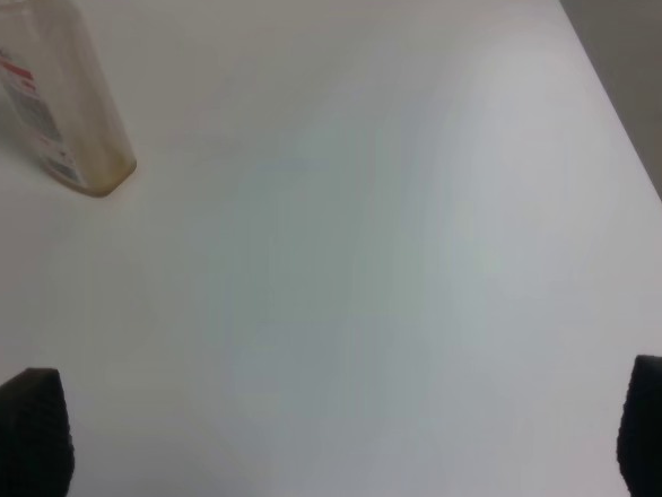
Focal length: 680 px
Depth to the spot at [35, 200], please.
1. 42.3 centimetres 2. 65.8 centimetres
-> 1
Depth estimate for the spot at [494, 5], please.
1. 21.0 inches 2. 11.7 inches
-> 1
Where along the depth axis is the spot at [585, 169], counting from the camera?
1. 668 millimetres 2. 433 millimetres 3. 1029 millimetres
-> 2
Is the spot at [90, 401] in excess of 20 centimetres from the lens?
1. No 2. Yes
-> 2
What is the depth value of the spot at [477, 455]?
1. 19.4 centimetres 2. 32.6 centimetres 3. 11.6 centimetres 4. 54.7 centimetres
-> 2
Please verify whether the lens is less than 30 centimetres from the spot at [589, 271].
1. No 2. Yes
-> 1
